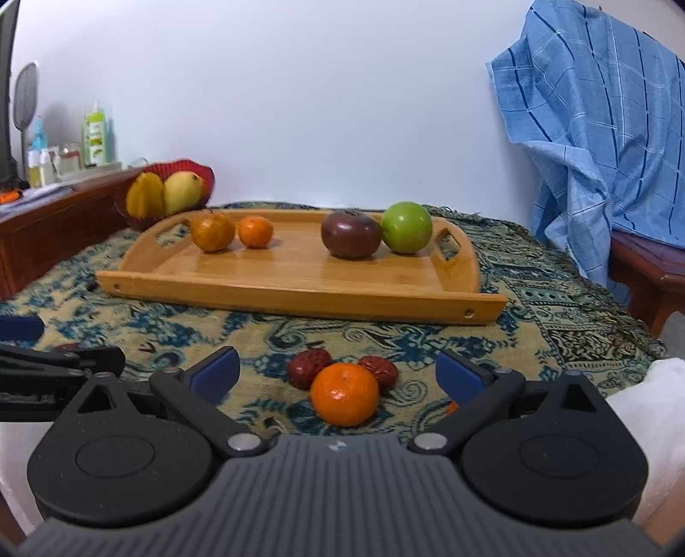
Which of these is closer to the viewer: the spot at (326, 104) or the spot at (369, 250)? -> The spot at (369, 250)
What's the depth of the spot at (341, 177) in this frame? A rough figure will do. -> 73 cm
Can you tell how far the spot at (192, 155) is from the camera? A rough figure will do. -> 74 cm
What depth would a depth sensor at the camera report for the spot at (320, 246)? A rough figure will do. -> 37 cm
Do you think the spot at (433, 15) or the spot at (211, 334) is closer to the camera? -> The spot at (211, 334)
